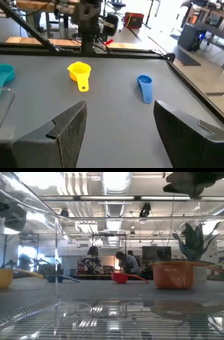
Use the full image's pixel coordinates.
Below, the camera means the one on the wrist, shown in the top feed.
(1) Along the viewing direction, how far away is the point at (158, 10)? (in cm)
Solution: 479.6 cm
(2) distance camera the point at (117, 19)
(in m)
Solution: 0.448 m
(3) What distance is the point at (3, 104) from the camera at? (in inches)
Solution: 15.5 in
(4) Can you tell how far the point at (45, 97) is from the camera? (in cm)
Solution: 44.1 cm
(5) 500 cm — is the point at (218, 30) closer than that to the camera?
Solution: yes
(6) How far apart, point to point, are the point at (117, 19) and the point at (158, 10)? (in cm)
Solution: 503.9 cm
